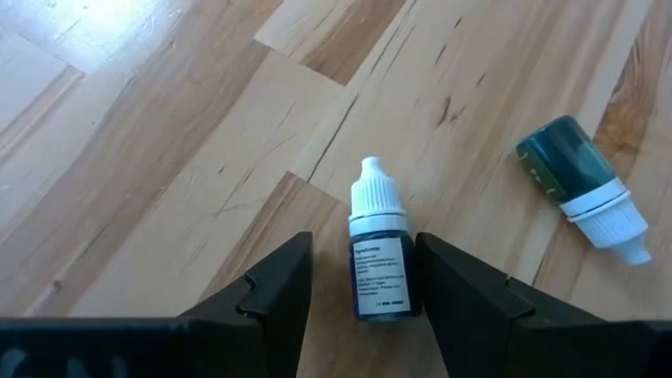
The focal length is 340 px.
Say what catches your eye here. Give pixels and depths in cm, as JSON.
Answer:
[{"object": "white cap", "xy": [608, 217], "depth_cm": 10.0}]

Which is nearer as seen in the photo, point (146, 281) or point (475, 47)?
point (146, 281)

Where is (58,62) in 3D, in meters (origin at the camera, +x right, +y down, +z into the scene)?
(-0.109, -0.050, 0.131)

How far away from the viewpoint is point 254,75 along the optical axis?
12.9 centimetres

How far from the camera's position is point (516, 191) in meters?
0.116

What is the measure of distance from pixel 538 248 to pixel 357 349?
67 millimetres

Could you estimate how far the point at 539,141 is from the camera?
0.349 feet

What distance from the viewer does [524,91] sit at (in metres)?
0.126

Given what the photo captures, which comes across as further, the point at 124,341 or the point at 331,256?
the point at 331,256

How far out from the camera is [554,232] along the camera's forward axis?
112 mm

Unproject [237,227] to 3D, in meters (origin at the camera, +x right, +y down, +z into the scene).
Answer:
(-0.033, 0.012, 0.113)

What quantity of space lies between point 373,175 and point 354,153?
0.056 ft

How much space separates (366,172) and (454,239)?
3.7 cm

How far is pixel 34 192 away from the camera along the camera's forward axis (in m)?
0.117

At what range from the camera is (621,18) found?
0.442 ft

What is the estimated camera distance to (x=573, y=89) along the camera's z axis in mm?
126

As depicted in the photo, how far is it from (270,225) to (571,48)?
13.3cm

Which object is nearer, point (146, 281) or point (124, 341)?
point (124, 341)
